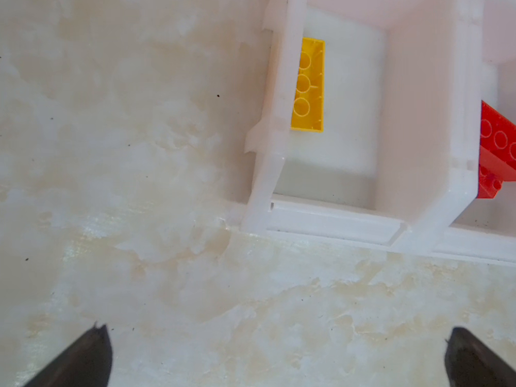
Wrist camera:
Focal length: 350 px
1. If a sheet slid horizontally across the camera's lens and covered the yellow lego at (306, 108) before the red lego at (509, 147), which side did it come in from, right or left?
Left
2. If the red lego at (509, 147) were turned to face away from the yellow lego at (306, 108), which way would it face in the image, right or left?
Right
